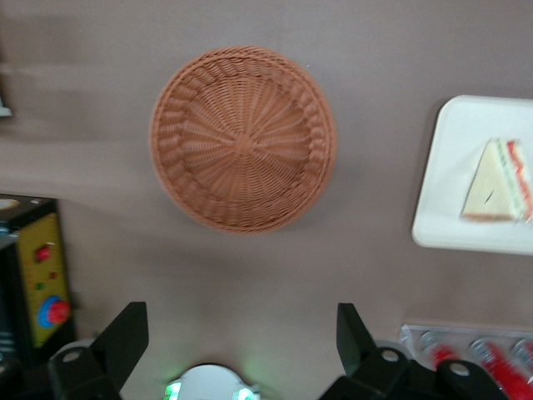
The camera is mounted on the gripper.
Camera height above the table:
56 centimetres
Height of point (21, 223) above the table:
9 centimetres
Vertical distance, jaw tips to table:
43 centimetres
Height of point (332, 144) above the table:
6 centimetres
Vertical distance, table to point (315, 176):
4 centimetres
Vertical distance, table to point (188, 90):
3 centimetres
